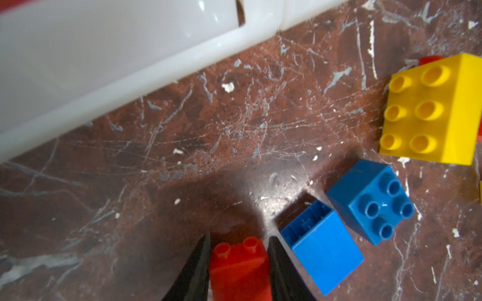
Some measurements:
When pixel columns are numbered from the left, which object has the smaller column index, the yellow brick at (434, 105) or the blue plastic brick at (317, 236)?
the blue plastic brick
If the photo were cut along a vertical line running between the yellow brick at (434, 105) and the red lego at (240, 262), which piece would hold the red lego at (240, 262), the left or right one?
left
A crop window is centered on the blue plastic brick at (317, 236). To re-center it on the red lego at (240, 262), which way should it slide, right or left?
left
